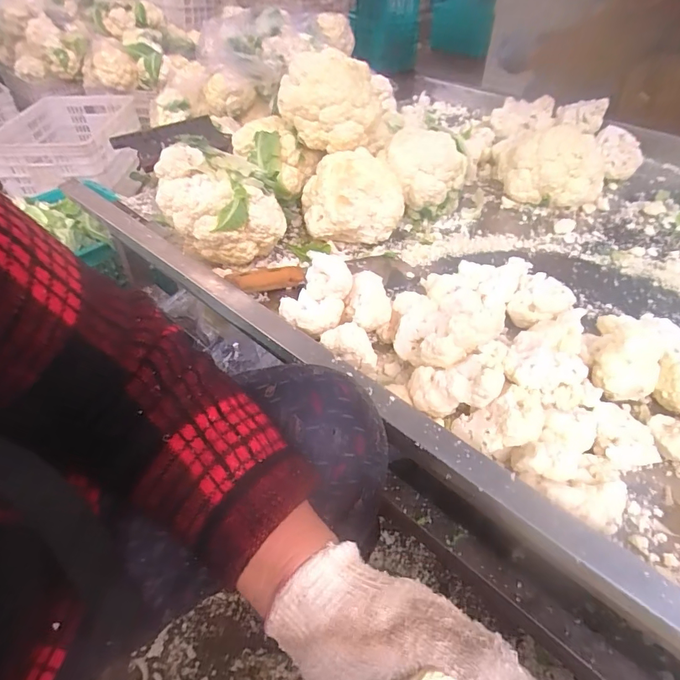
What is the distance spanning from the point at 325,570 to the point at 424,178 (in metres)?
0.672

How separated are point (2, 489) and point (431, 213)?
0.730 m

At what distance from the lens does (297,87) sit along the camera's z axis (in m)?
0.715

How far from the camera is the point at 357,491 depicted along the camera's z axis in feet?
1.185

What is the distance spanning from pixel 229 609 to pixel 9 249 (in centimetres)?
67.9

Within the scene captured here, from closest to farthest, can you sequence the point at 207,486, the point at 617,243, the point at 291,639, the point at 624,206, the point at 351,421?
the point at 291,639, the point at 207,486, the point at 351,421, the point at 617,243, the point at 624,206

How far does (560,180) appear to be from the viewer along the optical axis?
2.563 ft

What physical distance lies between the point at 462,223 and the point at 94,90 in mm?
1719

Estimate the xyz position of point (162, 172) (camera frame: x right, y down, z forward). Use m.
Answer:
(-0.253, -0.238, 0.645)

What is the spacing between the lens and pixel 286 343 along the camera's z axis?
0.493 metres

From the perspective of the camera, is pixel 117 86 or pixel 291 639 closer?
pixel 291 639

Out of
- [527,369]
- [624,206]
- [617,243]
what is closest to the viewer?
[527,369]

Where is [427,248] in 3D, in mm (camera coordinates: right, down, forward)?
(148, -152, 744)

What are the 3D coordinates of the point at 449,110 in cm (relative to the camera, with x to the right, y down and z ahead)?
(30.3, -62.8, 123.1)

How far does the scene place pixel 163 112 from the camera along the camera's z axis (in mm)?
1408

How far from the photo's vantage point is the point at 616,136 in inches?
35.25

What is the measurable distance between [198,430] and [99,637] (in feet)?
0.667

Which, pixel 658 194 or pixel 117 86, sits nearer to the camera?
pixel 658 194

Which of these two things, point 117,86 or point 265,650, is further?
point 117,86

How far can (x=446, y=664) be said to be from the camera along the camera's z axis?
19.1 cm

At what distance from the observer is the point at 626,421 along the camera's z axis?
45.2cm

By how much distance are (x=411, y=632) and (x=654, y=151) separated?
3.791ft

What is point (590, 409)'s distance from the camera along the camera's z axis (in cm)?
46.5
